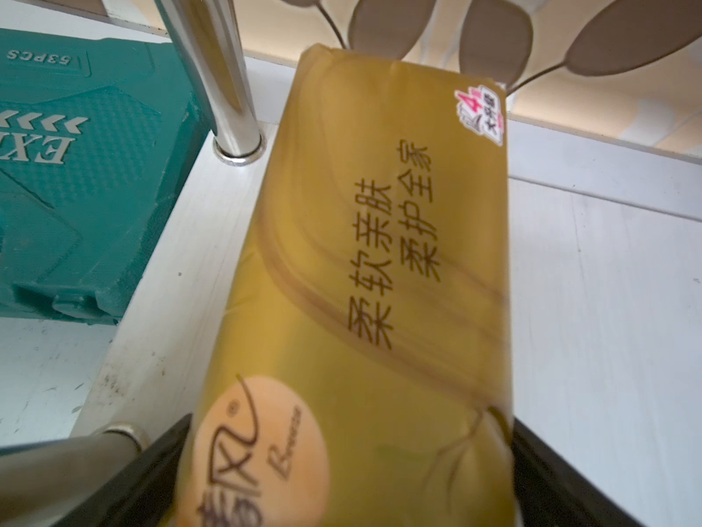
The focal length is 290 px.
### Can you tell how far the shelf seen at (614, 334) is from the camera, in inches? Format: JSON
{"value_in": 6.2}

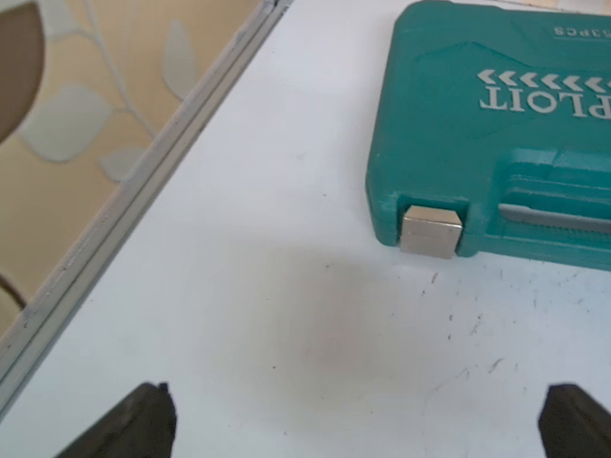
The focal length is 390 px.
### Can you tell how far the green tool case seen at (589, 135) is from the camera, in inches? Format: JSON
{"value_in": 8.0}

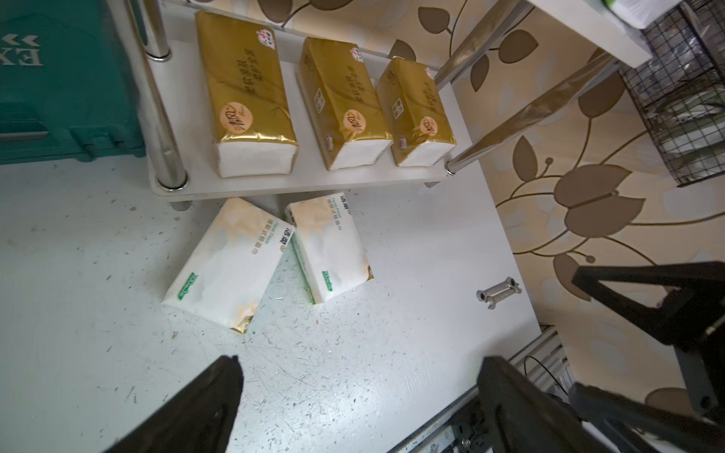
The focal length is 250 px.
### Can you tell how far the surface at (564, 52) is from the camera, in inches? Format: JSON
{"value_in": 22.3}

